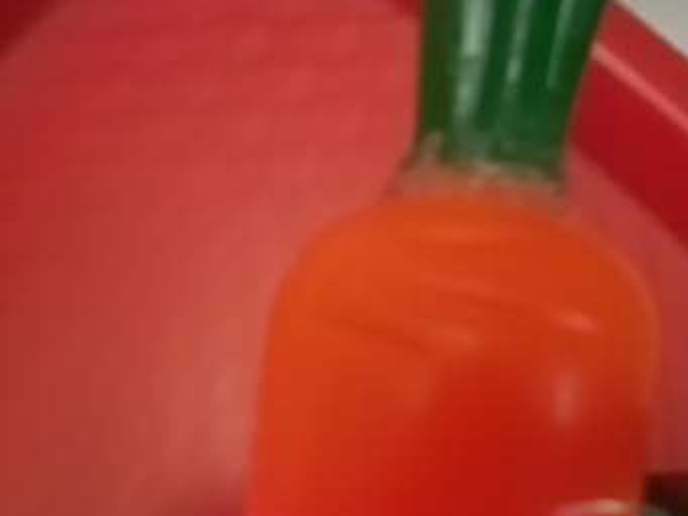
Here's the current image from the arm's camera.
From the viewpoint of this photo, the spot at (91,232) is 0.131 metres away.
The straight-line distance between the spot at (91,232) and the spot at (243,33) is 0.049 metres.
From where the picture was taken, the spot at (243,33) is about 0.138 metres away.
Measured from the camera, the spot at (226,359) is 0.124 metres away.
